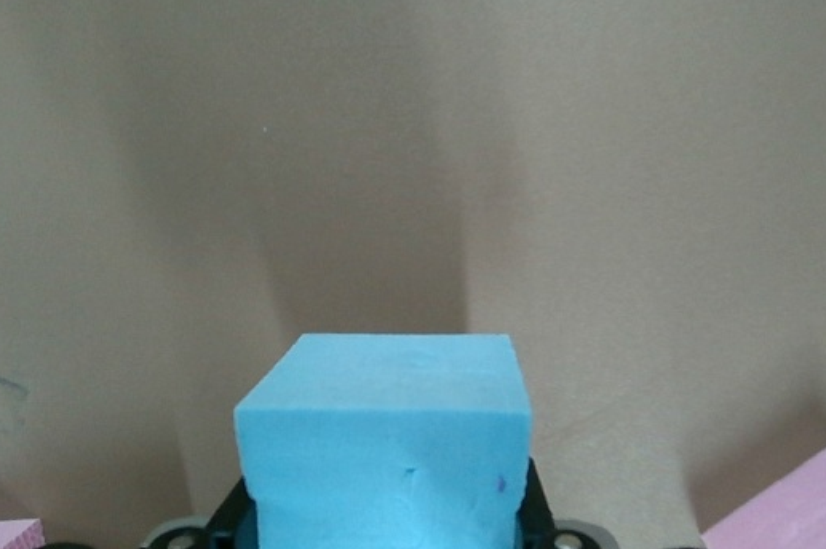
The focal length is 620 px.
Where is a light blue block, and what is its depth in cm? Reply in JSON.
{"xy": [385, 442], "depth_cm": 12.7}
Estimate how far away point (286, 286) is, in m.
0.239
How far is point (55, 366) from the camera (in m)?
0.251
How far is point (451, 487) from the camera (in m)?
0.129
